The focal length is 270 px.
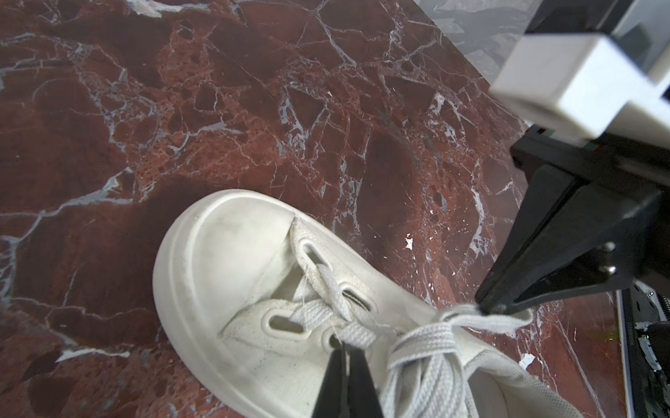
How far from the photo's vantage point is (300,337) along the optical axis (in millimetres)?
132

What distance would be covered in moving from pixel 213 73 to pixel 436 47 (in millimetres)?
381

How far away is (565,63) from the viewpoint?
0.080 metres

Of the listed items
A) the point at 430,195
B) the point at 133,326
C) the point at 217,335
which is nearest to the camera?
the point at 217,335

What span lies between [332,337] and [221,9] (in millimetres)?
297

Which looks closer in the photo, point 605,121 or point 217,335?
point 605,121

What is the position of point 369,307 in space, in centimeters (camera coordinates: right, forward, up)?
(1.8, 14.5, -4.9)

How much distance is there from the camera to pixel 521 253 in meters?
0.138

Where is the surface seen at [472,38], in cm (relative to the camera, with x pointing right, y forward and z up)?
(27.6, 53.6, 32.0)

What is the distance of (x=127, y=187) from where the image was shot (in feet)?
0.577

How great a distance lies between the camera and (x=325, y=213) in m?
0.228

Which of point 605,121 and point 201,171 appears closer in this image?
point 605,121

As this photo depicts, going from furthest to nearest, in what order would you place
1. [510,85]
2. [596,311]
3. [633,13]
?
[596,311]
[510,85]
[633,13]

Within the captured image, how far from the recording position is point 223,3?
0.909 feet

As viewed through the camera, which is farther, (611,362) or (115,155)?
(611,362)

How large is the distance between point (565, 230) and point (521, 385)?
87 millimetres

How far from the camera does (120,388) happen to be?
0.139 metres

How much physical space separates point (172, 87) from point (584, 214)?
27.2 cm

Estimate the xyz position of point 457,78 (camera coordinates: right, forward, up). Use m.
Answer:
(0.205, 0.445, 0.202)

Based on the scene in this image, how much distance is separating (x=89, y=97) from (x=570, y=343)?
48.8cm

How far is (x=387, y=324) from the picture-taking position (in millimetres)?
136

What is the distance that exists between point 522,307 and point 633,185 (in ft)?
0.247

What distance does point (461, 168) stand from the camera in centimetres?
34.3
